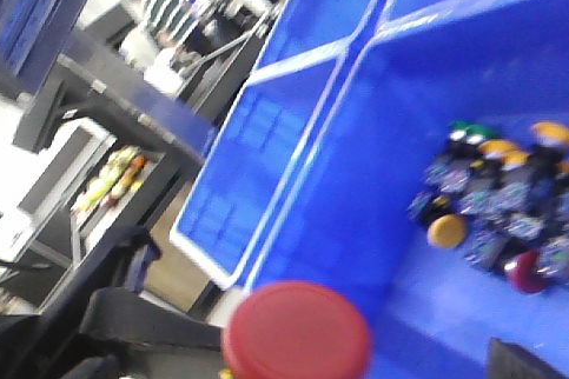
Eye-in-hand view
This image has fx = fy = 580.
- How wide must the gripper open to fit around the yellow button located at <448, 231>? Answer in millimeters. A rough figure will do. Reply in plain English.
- The estimated width of the yellow button located at <448, 231> is 39 millimeters.
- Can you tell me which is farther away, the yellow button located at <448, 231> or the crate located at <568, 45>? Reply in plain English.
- In terms of distance to the camera, between the yellow button located at <448, 231> and the crate located at <568, 45> the larger belongs to the yellow button.
